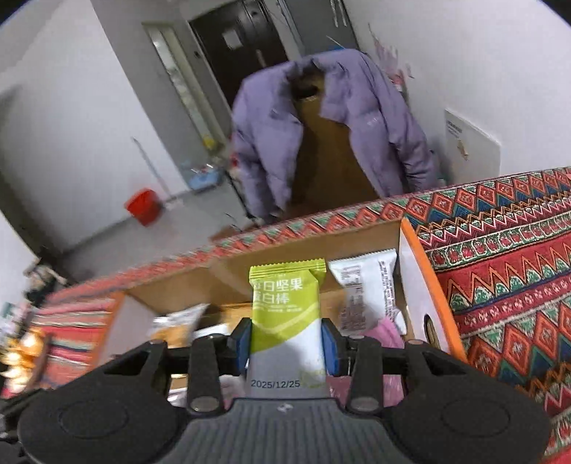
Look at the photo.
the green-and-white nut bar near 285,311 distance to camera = 5.5 inches
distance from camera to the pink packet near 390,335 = 7.4 inches
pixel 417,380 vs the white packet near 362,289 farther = the white packet near 362,289
